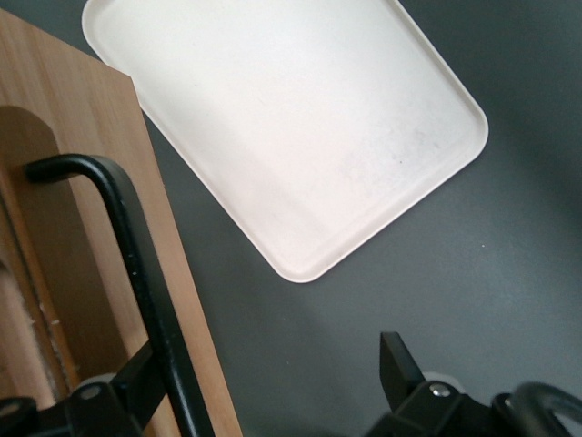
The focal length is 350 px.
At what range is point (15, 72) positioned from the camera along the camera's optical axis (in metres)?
0.144

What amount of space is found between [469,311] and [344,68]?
29.6cm

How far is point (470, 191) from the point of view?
0.365m

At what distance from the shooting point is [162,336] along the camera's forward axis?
123mm

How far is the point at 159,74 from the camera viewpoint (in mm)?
377

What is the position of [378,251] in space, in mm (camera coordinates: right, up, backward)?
(92, -36, -385)

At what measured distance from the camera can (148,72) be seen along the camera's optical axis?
37.8 cm

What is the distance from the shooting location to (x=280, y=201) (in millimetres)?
386

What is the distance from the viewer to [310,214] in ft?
1.263

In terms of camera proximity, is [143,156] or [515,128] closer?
[143,156]

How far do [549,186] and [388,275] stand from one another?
0.188 m

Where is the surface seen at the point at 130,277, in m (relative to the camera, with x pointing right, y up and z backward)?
(-0.058, -0.020, -0.122)

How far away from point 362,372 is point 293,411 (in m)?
0.100

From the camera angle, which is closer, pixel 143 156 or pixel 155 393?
pixel 155 393

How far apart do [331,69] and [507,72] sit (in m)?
0.174

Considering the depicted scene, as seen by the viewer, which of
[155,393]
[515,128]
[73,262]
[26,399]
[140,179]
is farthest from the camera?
[515,128]

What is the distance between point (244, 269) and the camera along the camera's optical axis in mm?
404
